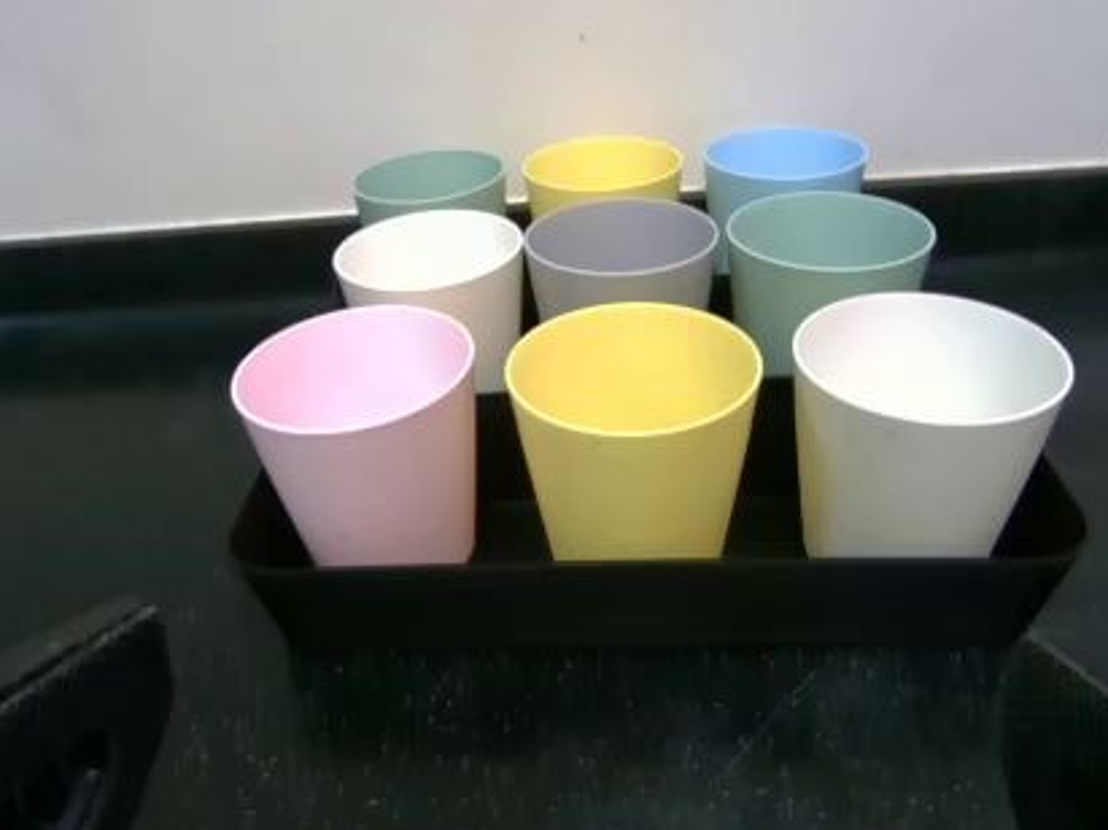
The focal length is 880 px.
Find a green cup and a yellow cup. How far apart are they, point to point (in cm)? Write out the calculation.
Green cup: at (823, 235), depth ≈ 37.7 cm
Yellow cup: at (632, 375), depth ≈ 30.9 cm
Gap in the image plane ≈ 11.0 cm
Depth gap = 37.7 - 30.9 = 6.8 cm
Total distance = sqrt(gap in the image plane^2 + depth gap^2) = sqrt(11.0^2 + 6.8^2) = 12.9 cm
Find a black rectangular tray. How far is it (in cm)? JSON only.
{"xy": [764, 599], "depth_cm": 27.2}
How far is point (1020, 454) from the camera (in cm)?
24.4
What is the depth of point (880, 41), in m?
0.484
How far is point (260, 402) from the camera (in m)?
0.285
